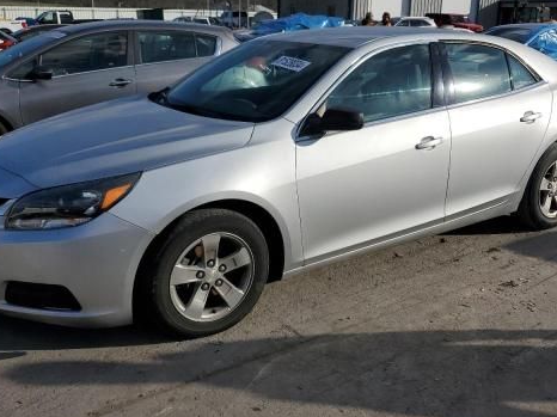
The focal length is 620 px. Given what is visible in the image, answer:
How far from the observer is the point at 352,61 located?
3650 mm

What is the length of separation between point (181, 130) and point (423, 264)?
1933mm

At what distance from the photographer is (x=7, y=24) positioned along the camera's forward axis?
27550 mm

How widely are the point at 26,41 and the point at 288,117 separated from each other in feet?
15.8

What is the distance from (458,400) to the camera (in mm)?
2787

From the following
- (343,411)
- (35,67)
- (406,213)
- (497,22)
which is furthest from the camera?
(497,22)

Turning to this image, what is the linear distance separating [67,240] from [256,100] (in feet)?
4.64

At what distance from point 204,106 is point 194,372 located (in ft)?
5.38

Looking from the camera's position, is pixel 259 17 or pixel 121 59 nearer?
pixel 121 59

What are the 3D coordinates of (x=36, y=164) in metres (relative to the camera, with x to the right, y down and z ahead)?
(-1.23, -0.23, 3.15)

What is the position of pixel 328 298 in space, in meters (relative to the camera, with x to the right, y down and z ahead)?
(0.30, 0.54, 3.75)

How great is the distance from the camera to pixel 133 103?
164 inches

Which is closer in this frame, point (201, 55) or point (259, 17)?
point (201, 55)

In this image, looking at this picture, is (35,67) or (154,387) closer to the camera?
(154,387)

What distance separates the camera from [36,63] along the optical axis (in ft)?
21.2

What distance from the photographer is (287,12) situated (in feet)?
145

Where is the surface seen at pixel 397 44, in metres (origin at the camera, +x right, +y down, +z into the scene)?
(0.76, -1.04, 3.87)

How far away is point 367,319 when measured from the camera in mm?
3493

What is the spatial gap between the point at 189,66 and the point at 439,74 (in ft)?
12.4

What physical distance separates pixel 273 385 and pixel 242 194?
93 cm

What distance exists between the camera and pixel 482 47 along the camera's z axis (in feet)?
14.1

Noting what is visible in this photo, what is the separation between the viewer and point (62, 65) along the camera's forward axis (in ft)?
21.5

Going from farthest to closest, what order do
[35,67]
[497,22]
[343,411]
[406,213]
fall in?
[497,22] > [35,67] > [406,213] > [343,411]
